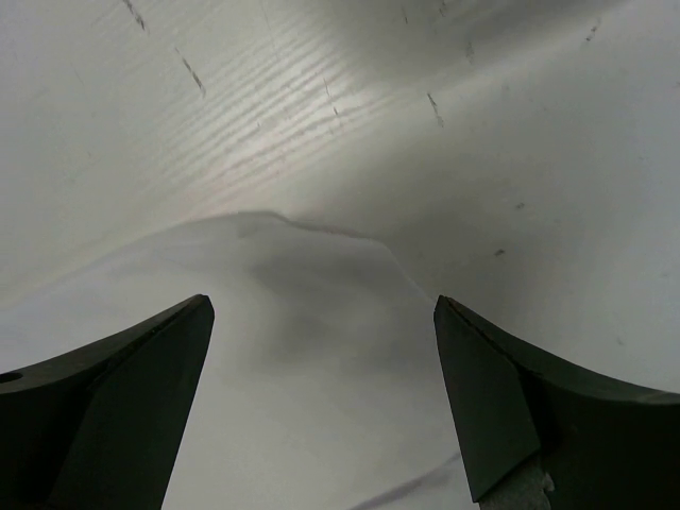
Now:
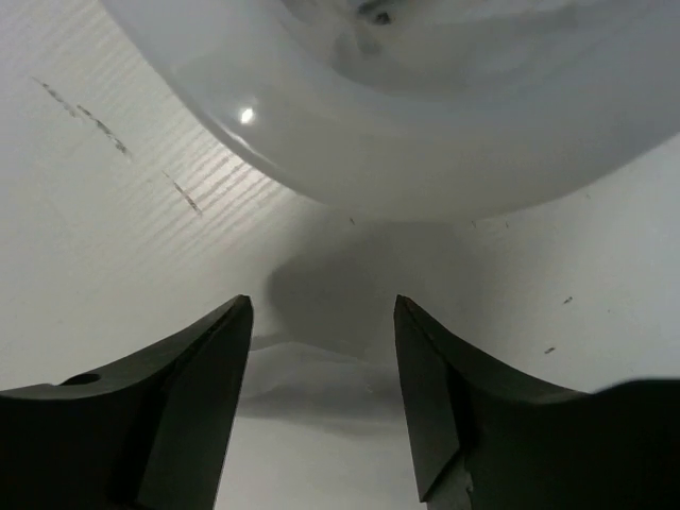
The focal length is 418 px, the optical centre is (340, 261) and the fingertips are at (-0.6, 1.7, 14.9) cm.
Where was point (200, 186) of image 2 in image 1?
[213, 66]
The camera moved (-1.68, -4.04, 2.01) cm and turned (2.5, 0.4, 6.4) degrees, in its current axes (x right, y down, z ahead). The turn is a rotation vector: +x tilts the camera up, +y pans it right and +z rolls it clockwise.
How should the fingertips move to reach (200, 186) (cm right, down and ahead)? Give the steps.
Match in image 1: (213, 66)
Lens distortion: small
With the camera's turn undone = (213, 66) rotated by (-2.5, -0.4, -6.4) degrees = (193, 102)
Disparity in y = 102 − 186 = -84 px
Pixels from centre = 102 − 261 = -159 px
Depth = (focal length × move down − pixels from centre × move ahead) ÷ disparity = (418 × (-4.04) − (-159) × 2.01) ÷ (-84) = (-1688.72 − (-319.59)) ÷ (-84) = -1369.13 ÷ (-84) = 16.3 cm
Right of the camera = (x − centre x) × depth ÷ focal length = (200 − 340) × 16.3 ÷ 418 = -5.5 cm
Down from the camera = (y − centre y) × depth ÷ focal length = (186 − 261) × 16.3 ÷ 418 = -2.9 cm
Offset = (right, down, depth) − fingertips = (-5.5, -2.9, 16.3) − (-0.6, 1.7, 14.9) = (-4.9, -4.6, 1.4) cm
If I closed now, would that point be between the fingertips? no
